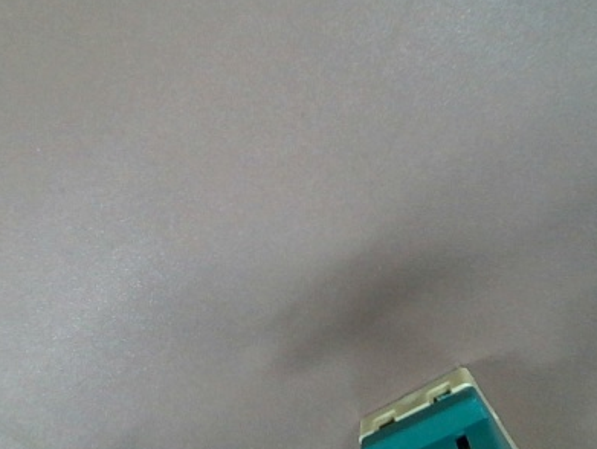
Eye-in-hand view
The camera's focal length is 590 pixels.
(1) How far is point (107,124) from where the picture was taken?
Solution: Approximately 218 mm.
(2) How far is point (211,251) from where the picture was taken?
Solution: Approximately 218 mm.
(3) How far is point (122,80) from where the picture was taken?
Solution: Approximately 215 mm.
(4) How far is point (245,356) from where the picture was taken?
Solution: Approximately 222 mm.
